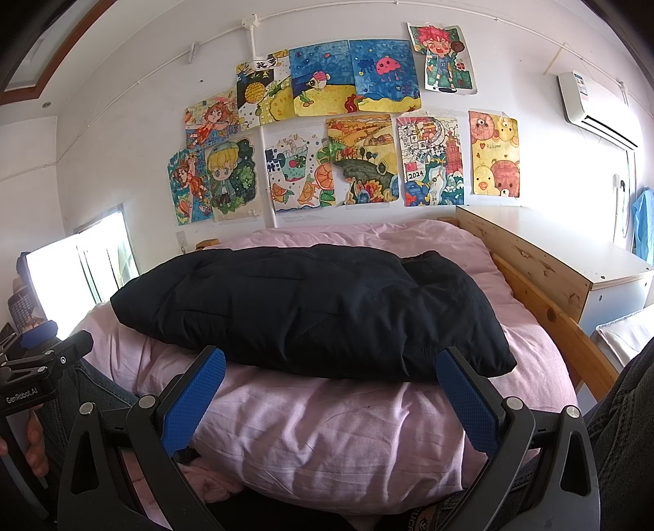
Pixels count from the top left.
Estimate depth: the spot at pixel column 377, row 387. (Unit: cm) The depth is 28.3 centimetres.
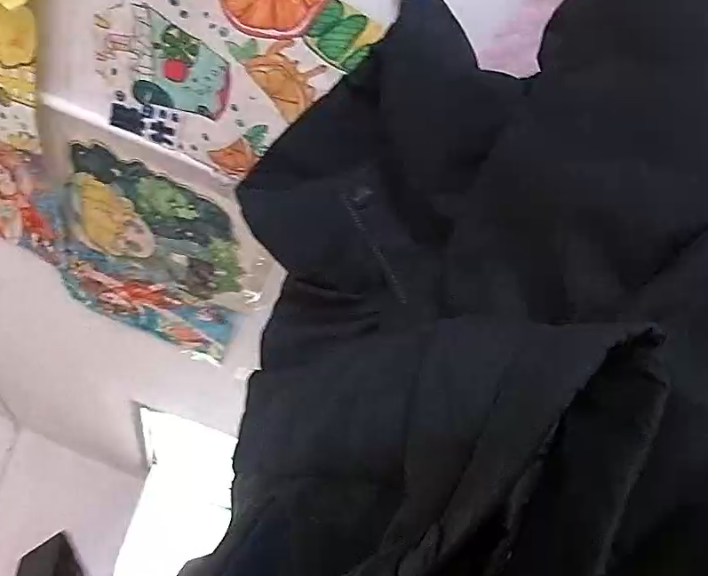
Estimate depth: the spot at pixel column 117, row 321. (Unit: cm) The depth is 105.0 centimetres.
